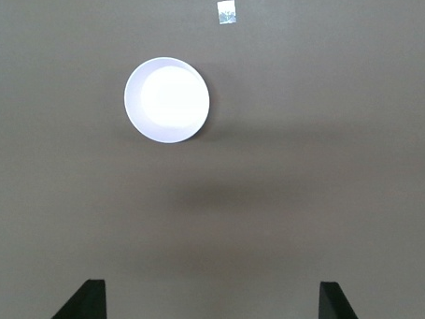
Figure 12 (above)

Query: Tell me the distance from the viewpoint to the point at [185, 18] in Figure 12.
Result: 51.1 centimeters or so.
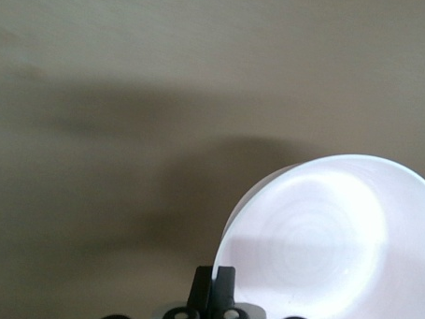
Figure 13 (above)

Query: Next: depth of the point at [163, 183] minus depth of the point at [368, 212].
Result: The point at [163, 183] is farther by 6.5 centimeters.
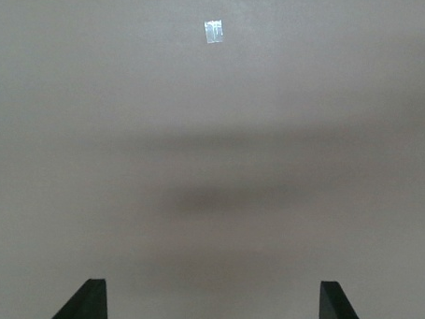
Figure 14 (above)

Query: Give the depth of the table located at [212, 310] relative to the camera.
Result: Maybe 63.4 centimeters.
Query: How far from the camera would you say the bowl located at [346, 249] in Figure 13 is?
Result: Estimated at 19.6 centimeters.
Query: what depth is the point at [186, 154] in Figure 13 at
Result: About 25.1 centimeters from the camera.
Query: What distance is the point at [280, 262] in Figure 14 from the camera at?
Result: 60.3 centimeters from the camera.
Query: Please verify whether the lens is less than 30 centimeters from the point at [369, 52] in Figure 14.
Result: no
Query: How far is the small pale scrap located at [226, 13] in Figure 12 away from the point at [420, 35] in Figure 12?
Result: Somewhere around 27.8 centimeters.
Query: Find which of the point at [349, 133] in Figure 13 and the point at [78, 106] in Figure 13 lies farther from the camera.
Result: Farther: the point at [349, 133] in Figure 13
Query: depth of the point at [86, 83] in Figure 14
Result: Its depth is about 54.4 centimeters.
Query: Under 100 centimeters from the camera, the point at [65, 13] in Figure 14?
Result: yes
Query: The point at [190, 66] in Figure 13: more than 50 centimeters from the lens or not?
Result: no
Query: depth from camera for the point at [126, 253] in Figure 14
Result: Close to 61.5 centimeters.
